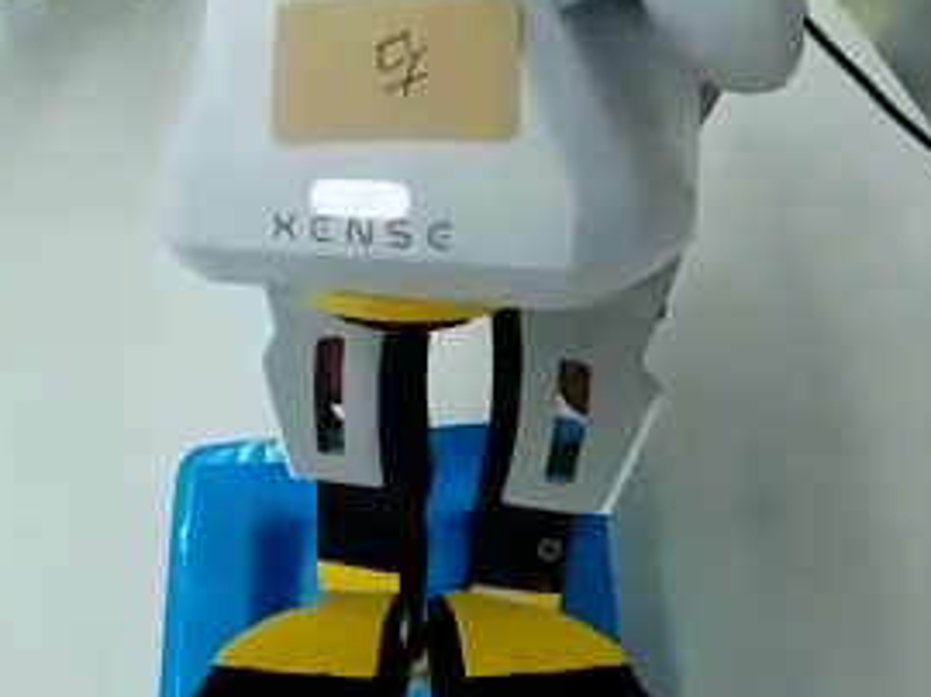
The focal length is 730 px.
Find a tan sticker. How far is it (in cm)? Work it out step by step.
Position in the image: (425, 63)
Opposite edges: (272, 70), (517, 66)
Apparent span = sqrt((517 - 272)**2 + (70 - 66)**2) = 245 px
Real span ~ 2.5 cm
Depth = focal length * real span / apparent span = 730 * 2.5 / 245 = 7.4 cm
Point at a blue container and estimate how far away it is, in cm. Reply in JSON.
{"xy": [243, 519], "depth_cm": 22.4}
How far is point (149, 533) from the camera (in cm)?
24.7
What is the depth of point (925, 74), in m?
0.346
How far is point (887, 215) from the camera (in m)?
0.290
